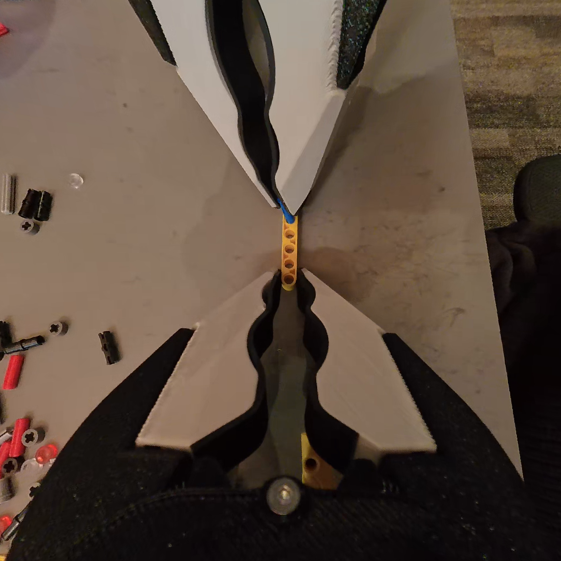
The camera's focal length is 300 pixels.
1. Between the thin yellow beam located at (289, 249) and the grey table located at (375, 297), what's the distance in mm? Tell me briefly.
About 51 mm apart.
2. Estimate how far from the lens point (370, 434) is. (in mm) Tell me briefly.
Point (370, 434) sits about 62 mm away.
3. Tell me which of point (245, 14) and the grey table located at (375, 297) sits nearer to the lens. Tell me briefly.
Point (245, 14) is closest.
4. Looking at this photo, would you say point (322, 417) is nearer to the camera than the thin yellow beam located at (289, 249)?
yes
